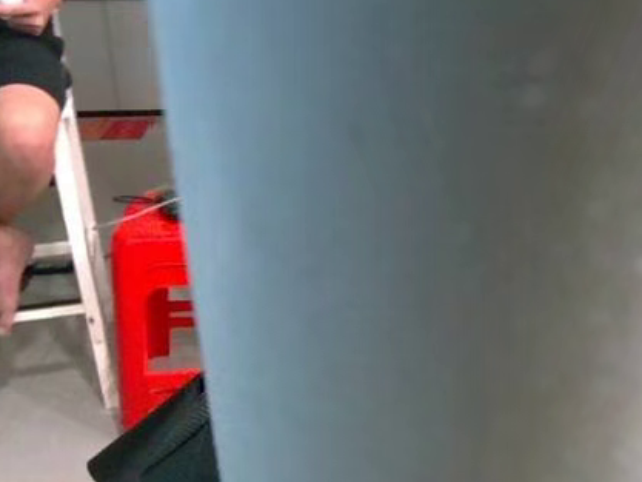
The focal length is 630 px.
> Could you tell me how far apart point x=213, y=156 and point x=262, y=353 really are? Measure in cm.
1.6
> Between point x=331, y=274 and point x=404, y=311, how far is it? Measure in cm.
0.6
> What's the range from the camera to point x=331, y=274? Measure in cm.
4.5
